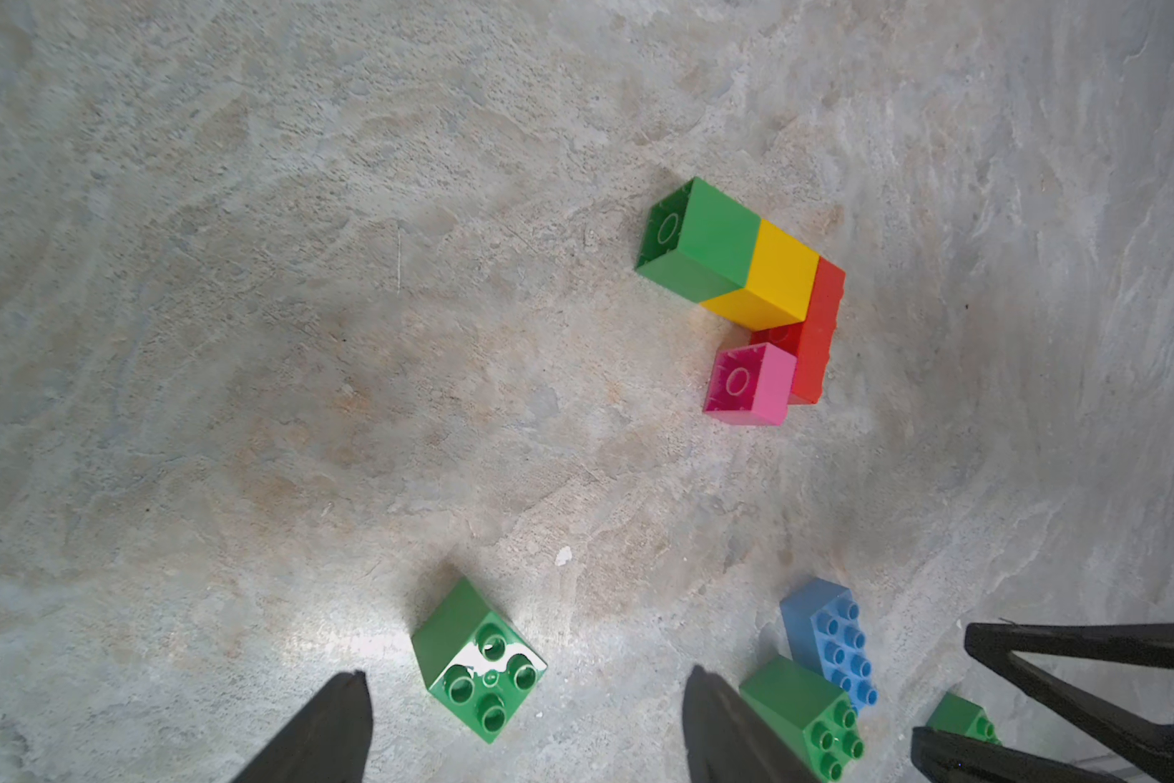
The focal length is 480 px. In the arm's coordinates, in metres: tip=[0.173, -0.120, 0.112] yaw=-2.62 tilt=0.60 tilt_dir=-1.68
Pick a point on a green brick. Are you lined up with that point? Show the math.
Green brick: pixel (482, 668)
Going straight down, the gripper lands at: (430, 558)
Offset right in the picture ≈ 0.011 m
Offset up in the picture ≈ -0.027 m
Picture right, in the arm's axes = (cos(yaw), sin(yaw)) = (cos(-2.62), sin(-2.62)) = (-0.867, -0.498)
Picture up, in the arm's axes = (-sin(yaw), cos(yaw)) = (0.498, -0.867)
Move = offset right * picture right + offset up * picture up = 0.011 * (-0.867, -0.498) + (-0.027) * (0.498, -0.867) = (-0.023, 0.018) m
New position = tip + move = (0.173, -0.120) + (-0.023, 0.018) = (0.150, -0.102) m
Distance to move = sqrt((-0.023)^2 + 0.018^2) = 0.029 m
Lined up (within 0.02 m)? 0.029 >= 0.02, so no
